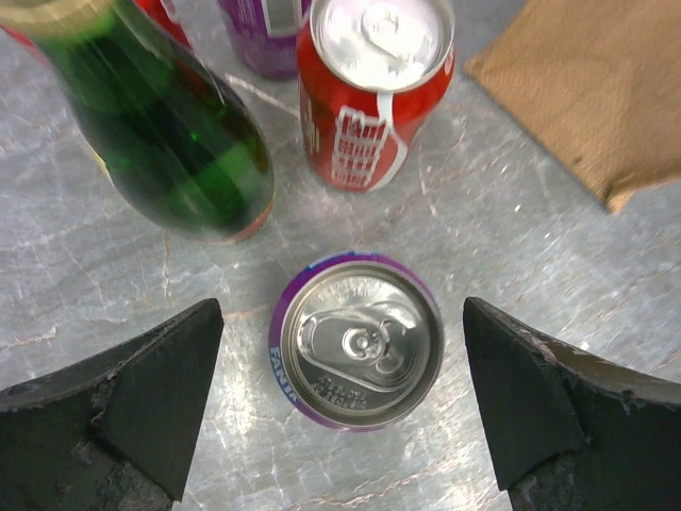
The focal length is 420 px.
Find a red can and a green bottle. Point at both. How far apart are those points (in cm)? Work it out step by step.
Red can: at (375, 59), depth ~ 15.1 cm
Green bottle: at (178, 143), depth ~ 13.3 cm
Difference across the image ~ 7.4 cm
Depth difference = 15.1 - 13.3 = 1.8 cm
Straight-line distance = sqrt(difference across the image**2 + depth difference**2) = sqrt(7.4**2 + 1.8**2) = 7.6 cm
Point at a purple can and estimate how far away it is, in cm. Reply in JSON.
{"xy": [263, 27], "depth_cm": 21.3}
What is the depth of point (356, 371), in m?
0.16
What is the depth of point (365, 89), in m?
0.15
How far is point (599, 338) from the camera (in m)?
0.26
